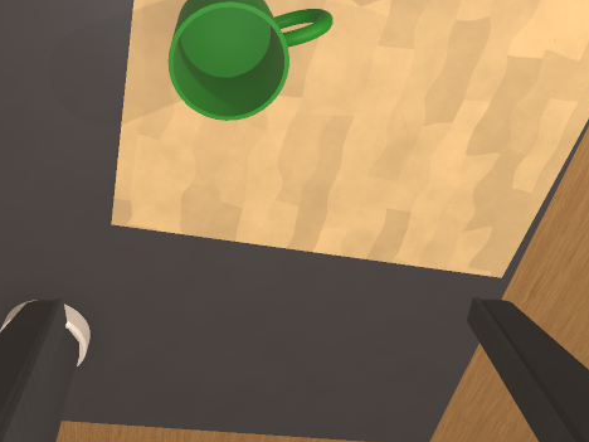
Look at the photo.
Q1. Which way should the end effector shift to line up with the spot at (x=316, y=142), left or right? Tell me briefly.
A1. Easy: right.

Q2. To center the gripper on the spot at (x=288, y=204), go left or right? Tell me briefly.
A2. Confirmed: right.

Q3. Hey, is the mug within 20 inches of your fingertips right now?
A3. Yes

